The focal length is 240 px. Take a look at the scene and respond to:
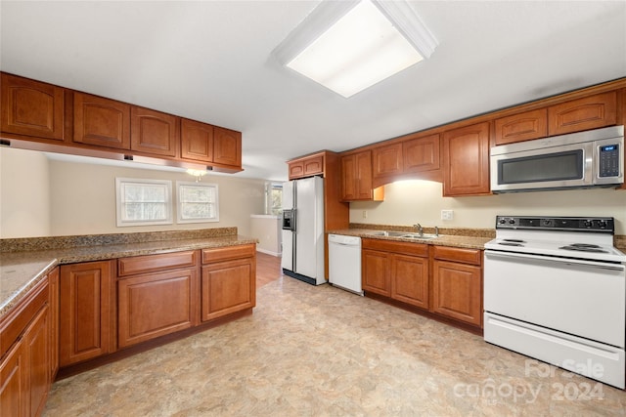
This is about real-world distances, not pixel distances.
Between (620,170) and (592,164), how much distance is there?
15 centimetres

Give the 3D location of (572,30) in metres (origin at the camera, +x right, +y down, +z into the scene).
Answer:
(1.40, -0.96, 1.30)

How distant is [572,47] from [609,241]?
166 centimetres

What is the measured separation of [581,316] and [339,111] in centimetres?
251

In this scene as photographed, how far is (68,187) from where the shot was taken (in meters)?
4.78

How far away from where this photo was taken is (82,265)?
1.77m

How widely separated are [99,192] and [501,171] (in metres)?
6.87

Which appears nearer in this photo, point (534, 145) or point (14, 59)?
point (14, 59)

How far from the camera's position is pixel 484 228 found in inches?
108

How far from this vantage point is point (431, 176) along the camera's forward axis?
9.48 ft

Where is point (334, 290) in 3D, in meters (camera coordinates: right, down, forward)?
(0.32, 1.23, 3.63)

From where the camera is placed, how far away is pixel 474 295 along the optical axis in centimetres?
230

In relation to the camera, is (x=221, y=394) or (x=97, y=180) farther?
(x=97, y=180)

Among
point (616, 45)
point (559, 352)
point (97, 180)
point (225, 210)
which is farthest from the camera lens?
point (225, 210)

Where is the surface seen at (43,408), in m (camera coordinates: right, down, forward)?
(-1.59, 1.18, 1.43)

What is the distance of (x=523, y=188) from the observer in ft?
7.29

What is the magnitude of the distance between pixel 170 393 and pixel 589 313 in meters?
2.97

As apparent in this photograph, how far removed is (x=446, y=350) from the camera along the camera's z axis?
2.08m

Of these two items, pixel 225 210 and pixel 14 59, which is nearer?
pixel 14 59

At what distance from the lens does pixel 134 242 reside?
2.41 m

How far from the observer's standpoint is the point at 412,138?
120 inches

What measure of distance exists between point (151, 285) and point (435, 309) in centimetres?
278

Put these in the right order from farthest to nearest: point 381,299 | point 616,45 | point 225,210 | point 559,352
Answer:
point 225,210 → point 381,299 → point 559,352 → point 616,45
